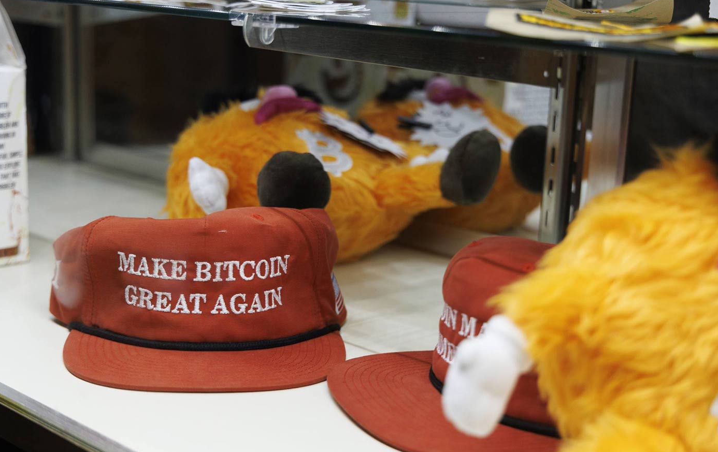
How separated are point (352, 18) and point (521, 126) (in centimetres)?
48

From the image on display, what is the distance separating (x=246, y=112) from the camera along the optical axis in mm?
1042

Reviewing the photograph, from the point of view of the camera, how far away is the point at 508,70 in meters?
0.74

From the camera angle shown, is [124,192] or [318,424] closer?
[318,424]

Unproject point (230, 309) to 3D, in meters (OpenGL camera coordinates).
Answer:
(-0.12, -0.08, -0.70)

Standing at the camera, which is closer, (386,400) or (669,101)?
(386,400)

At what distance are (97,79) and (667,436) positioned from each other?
1454 millimetres

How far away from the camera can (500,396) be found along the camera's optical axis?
1.41 feet

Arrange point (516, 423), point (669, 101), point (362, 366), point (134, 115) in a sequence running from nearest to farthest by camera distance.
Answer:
1. point (516, 423)
2. point (362, 366)
3. point (669, 101)
4. point (134, 115)

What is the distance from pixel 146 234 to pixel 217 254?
67 mm

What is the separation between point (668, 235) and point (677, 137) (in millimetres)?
544

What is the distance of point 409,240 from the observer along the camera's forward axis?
111 cm

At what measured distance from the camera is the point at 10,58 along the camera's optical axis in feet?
3.01

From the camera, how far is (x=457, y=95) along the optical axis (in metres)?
1.18

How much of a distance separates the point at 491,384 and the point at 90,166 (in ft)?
4.40

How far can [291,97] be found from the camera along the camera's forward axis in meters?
1.03

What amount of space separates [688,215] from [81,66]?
1438 mm

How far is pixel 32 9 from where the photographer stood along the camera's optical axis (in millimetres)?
1580

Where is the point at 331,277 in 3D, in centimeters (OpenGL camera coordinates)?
(-3, -5, -77)

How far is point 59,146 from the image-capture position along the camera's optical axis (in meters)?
1.67

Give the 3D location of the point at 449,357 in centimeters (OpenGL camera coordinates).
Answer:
(7, -11, -62)

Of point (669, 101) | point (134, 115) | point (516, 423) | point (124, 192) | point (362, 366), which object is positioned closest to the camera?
point (516, 423)
